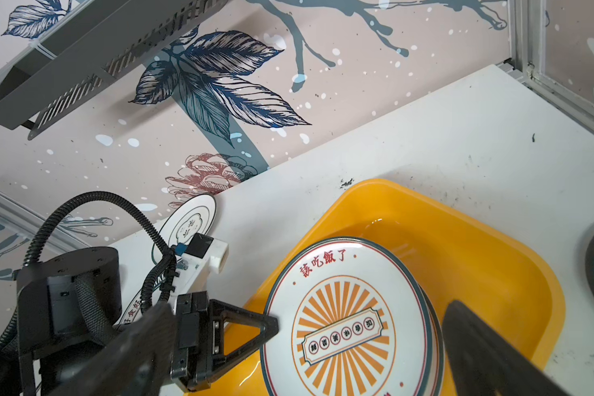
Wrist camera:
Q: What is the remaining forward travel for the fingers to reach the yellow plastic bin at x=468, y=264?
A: Looks like 16.8 cm.
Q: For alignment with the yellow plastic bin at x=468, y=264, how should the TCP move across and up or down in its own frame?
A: The gripper should go 18.2 cm right and 15.2 cm down.
